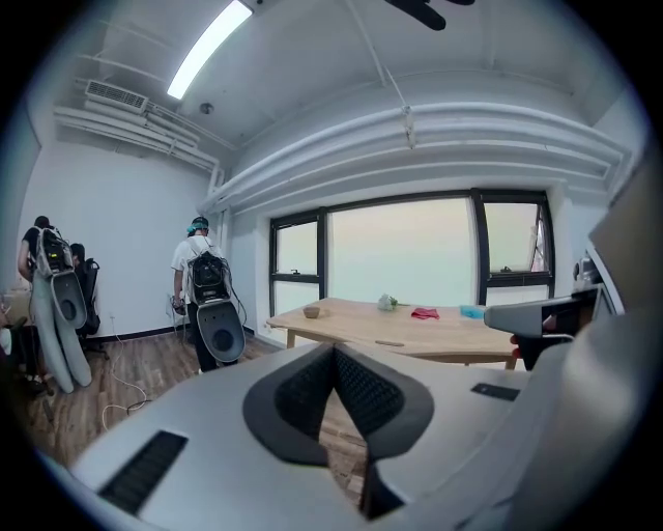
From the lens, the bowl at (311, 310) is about 94.7 cm away.
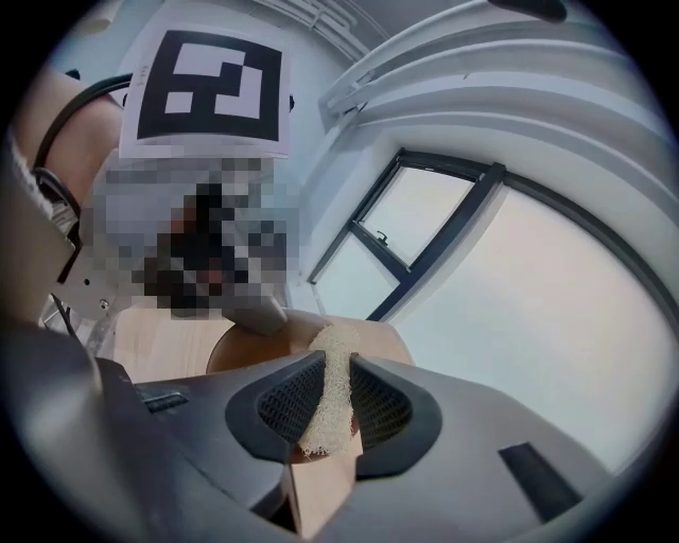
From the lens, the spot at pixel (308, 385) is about 8.2 cm away.
